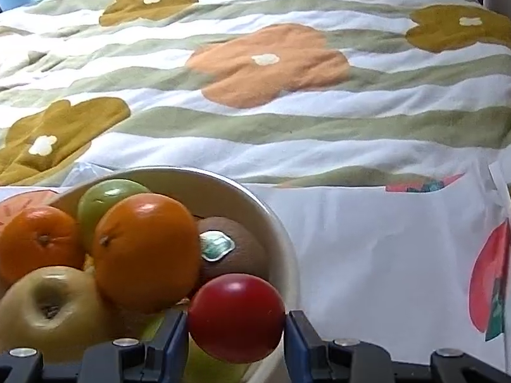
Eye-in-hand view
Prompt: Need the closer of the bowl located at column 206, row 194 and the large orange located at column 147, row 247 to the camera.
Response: the large orange

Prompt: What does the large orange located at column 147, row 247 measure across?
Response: 5.4 centimeters

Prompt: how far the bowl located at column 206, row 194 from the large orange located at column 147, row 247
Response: 9.5 centimeters

